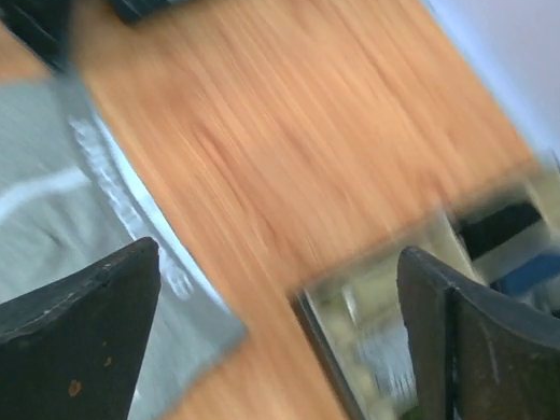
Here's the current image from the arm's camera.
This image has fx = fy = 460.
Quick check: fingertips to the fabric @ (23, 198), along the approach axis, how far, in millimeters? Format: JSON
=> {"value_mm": 178}
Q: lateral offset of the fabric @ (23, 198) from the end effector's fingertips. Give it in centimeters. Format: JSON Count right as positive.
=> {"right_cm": -23.8}
